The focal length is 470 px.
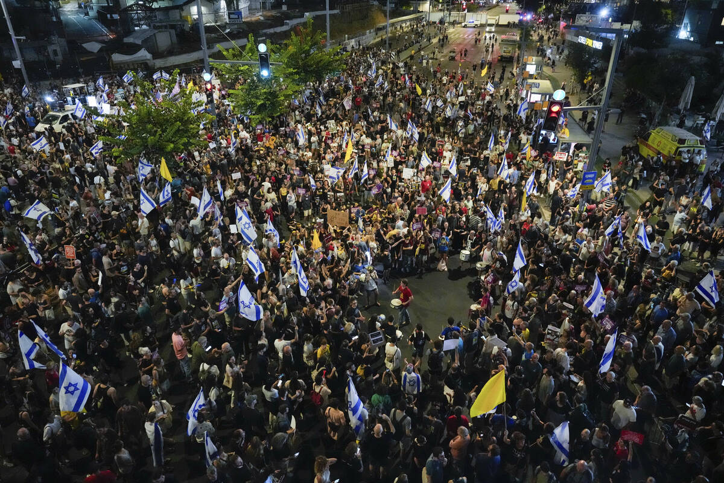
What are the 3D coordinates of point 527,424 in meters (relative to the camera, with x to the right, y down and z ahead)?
(3.32, 3.69, 9.56)

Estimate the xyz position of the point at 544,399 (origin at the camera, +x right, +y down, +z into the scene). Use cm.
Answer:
(377, 326, 980)

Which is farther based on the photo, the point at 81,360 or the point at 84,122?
the point at 84,122

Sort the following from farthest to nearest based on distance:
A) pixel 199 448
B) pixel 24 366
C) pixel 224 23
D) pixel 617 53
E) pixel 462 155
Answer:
pixel 224 23
pixel 462 155
pixel 617 53
pixel 24 366
pixel 199 448

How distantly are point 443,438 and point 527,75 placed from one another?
1709 inches

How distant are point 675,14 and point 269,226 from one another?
50444 mm

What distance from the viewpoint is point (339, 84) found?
40281 mm

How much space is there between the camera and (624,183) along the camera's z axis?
76.2ft

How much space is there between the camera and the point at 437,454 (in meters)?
7.97

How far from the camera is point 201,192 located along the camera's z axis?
19.1 meters

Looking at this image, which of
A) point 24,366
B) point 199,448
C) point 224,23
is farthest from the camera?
point 224,23

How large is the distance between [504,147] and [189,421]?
21643 millimetres

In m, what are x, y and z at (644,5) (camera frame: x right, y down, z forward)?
(28.35, -23.74, 47.72)

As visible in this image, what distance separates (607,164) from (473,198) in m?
5.91

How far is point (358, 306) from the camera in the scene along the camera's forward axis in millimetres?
13344

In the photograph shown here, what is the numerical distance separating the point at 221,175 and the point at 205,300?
33.0 feet

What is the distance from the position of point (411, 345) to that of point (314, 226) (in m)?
7.16

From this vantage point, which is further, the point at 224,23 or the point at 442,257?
the point at 224,23

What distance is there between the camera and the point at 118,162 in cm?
2098

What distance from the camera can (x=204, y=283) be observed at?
48.8ft

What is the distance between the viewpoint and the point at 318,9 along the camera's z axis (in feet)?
252

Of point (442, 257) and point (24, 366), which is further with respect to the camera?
point (442, 257)

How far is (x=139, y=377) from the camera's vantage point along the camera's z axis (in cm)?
1157
